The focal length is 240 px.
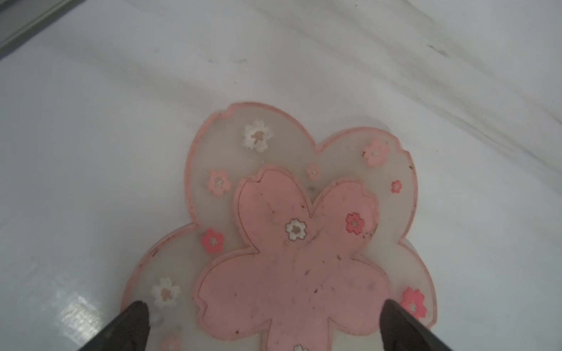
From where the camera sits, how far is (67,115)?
0.089m

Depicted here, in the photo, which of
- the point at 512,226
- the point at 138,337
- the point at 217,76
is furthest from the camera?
the point at 512,226

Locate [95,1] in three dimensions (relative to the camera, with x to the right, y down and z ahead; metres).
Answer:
(-0.076, -0.067, 0.094)

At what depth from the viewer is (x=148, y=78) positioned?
0.324 ft

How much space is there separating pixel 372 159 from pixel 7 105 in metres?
0.160

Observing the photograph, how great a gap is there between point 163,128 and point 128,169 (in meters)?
0.021

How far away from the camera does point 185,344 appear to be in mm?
100

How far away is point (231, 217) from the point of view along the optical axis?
4.25 inches

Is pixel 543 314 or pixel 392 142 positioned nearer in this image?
pixel 392 142

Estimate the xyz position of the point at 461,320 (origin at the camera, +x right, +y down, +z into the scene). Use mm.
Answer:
(107, 81, 150)

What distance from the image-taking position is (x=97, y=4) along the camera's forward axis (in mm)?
94

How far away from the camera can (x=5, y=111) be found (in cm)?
8.3

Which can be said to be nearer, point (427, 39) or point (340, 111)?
point (340, 111)

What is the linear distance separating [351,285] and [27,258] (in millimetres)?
140

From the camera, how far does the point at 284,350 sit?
4.50 inches

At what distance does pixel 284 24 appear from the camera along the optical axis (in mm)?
119

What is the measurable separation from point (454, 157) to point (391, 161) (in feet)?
0.149
